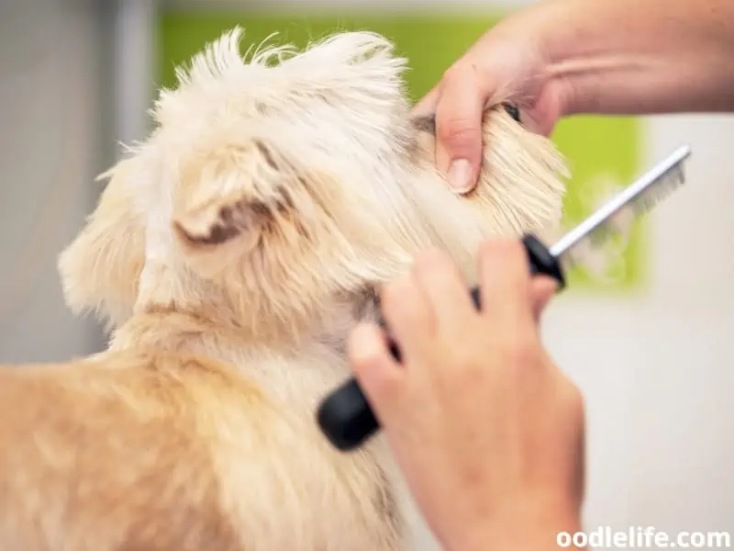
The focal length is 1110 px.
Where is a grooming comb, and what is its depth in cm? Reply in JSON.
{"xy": [550, 262], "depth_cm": 45.2}
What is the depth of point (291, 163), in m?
0.517
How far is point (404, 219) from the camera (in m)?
0.545
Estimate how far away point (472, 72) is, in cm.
62.7
